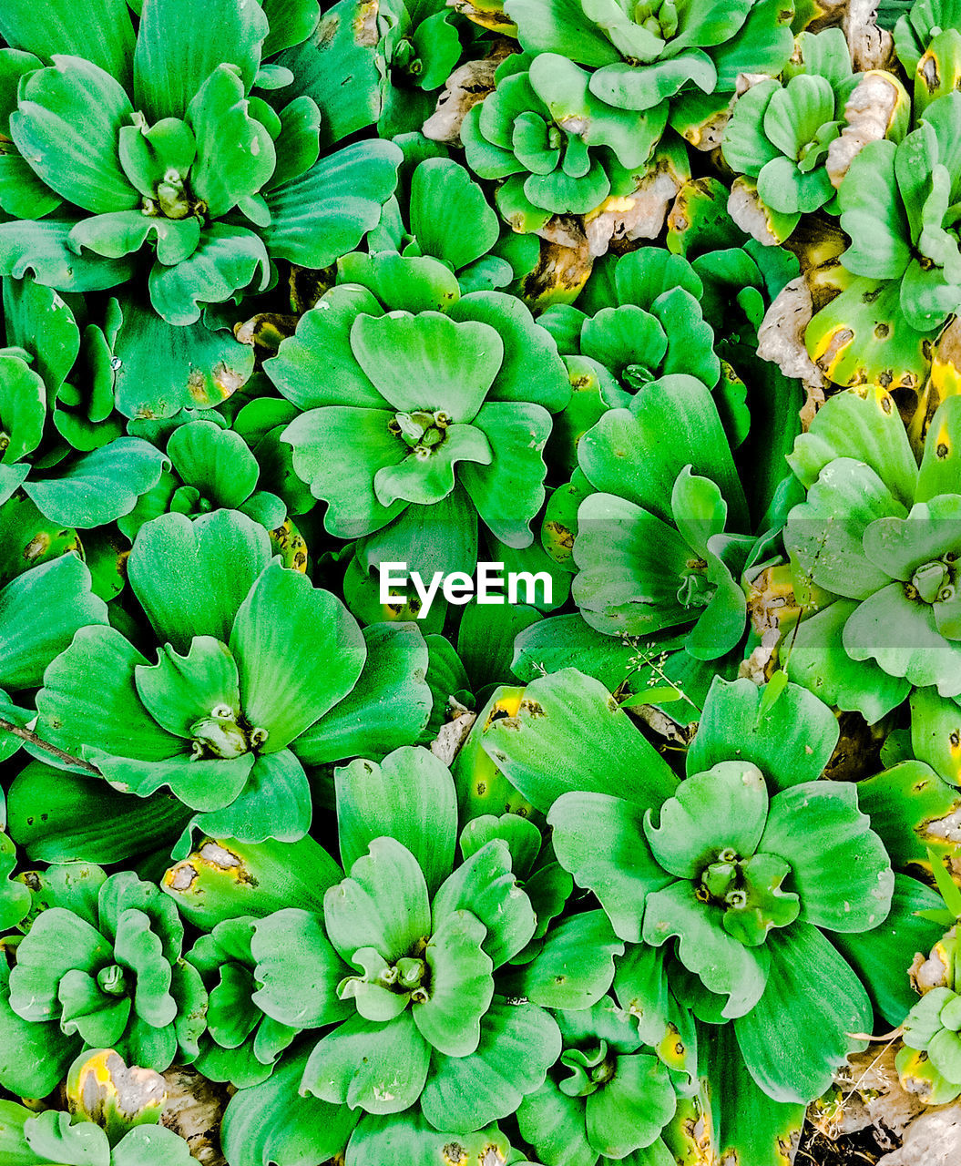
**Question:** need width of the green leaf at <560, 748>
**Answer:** around 2.5 inches

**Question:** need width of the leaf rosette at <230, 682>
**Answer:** around 5.2 inches

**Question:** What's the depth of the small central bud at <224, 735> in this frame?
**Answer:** around 17.6 inches

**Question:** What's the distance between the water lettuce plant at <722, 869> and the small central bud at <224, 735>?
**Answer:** around 6.7 inches

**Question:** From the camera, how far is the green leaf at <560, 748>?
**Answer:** around 17.4 inches

